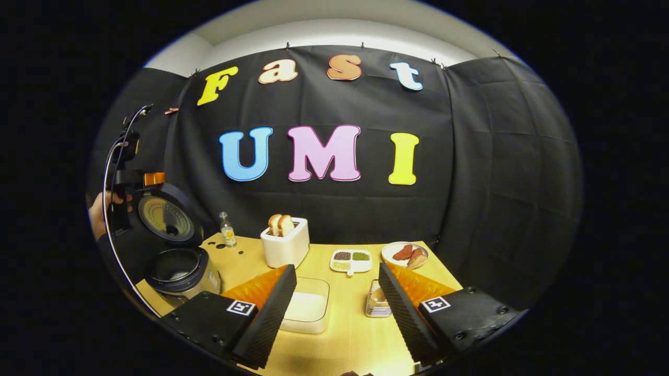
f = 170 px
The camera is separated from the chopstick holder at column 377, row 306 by 30.3 centimeters.
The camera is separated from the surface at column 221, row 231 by 64.7 centimeters.
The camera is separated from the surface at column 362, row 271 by 54.5 centimeters.
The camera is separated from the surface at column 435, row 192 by 91.0 centimeters.
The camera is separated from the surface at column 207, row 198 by 84.0 centimeters.
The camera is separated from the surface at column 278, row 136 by 79.1 centimeters.
